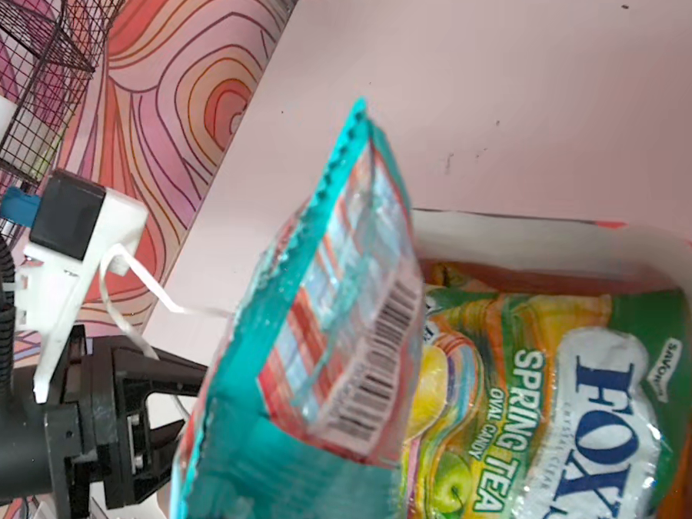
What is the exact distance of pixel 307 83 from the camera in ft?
2.28

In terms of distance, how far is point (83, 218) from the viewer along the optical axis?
19.4 centimetres

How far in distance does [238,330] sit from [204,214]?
0.63m

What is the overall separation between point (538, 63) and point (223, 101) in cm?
40.9

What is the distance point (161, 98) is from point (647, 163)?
525 millimetres

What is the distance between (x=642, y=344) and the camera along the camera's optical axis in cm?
24.3

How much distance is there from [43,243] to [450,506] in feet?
0.66

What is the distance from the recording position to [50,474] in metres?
0.20

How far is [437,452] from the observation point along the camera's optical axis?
25.6 cm

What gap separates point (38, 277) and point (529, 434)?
215mm

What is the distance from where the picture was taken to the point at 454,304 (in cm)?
29.2

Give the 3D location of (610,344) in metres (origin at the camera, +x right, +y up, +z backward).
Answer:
(0.095, -0.031, -0.243)

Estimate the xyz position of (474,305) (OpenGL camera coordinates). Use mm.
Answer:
(56, -22, -287)

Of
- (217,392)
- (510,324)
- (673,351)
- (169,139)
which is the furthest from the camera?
(169,139)

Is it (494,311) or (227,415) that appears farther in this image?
(494,311)

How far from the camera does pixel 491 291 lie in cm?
30.2

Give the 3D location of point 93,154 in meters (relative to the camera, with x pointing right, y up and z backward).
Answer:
(-0.327, 0.131, -0.618)

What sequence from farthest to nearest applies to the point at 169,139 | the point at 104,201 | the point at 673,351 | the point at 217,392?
the point at 169,139
the point at 673,351
the point at 104,201
the point at 217,392

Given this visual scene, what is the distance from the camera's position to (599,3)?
55.3 cm

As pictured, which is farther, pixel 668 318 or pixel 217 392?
pixel 668 318

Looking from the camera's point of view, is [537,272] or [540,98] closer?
[537,272]

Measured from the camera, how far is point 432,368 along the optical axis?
276mm

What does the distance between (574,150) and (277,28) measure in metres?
0.48
